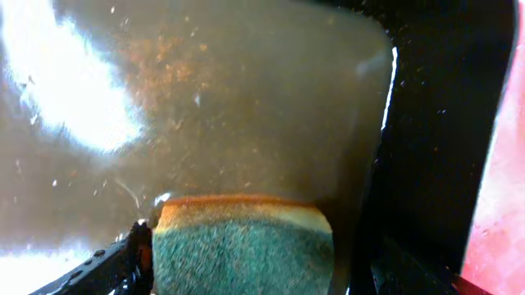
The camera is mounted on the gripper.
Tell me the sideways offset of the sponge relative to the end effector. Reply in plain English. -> The side offset from the fingertips to the sponge works out to 0.006m to the left.
